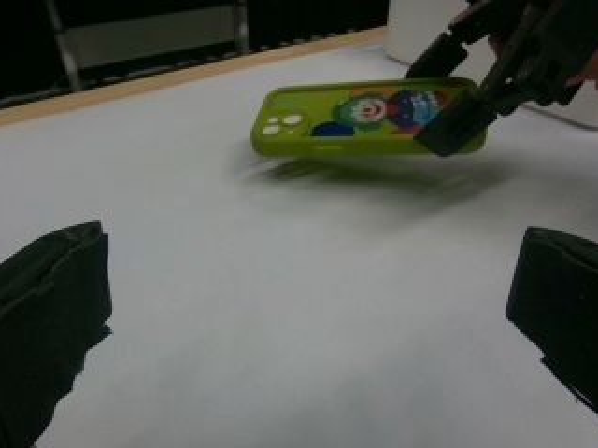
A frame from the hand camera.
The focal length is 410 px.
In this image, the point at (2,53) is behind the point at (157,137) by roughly 47.0in.
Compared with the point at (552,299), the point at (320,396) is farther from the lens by 3.7in.
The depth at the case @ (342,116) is 11.3in.
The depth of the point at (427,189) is 11.8in.
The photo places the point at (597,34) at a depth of 7.7in.
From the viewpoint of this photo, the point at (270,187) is 11.7in away.
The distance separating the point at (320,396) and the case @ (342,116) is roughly 7.4in.
